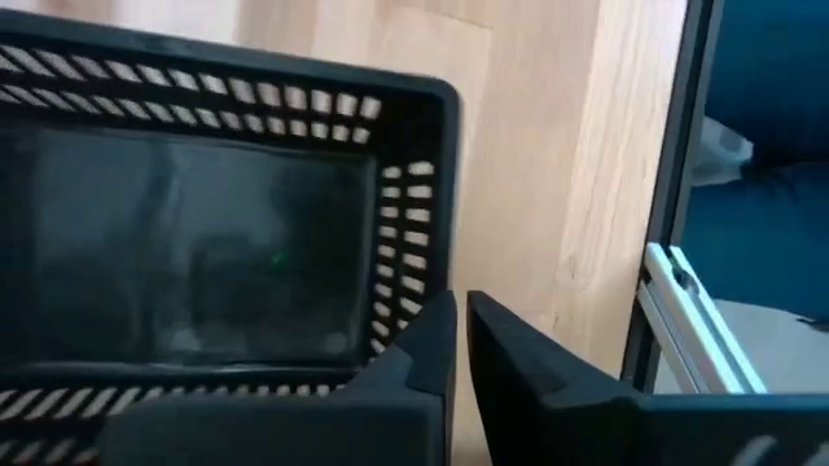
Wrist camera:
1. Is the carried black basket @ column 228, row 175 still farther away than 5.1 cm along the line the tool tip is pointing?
yes
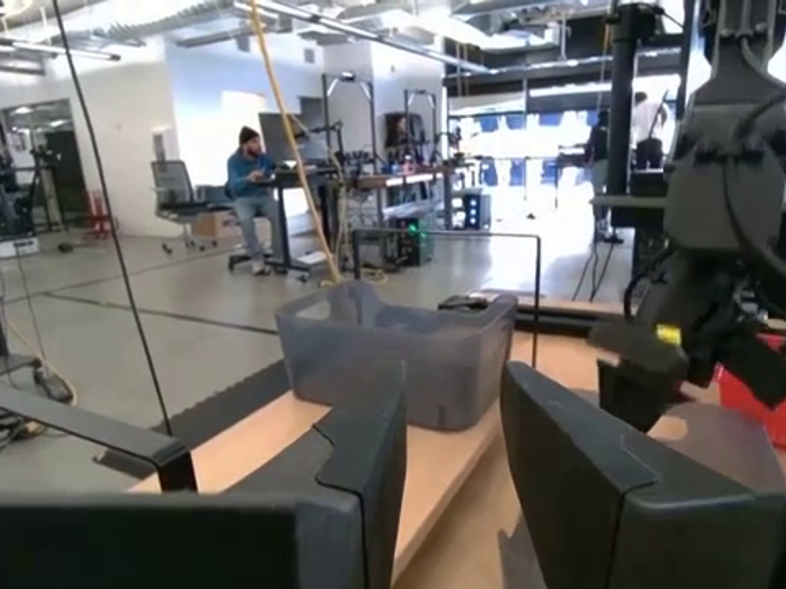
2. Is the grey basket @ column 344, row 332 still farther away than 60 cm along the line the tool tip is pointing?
no
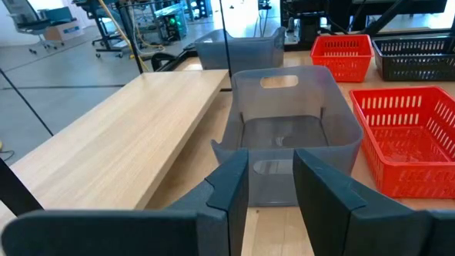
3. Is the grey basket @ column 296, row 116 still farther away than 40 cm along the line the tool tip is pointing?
no
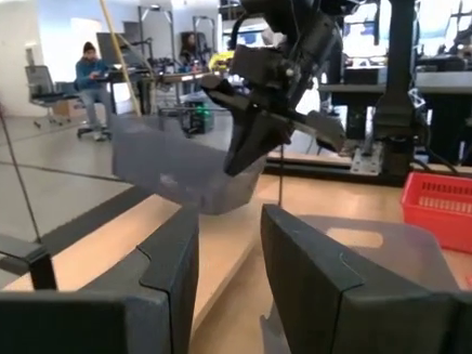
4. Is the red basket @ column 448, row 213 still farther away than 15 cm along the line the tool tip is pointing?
yes
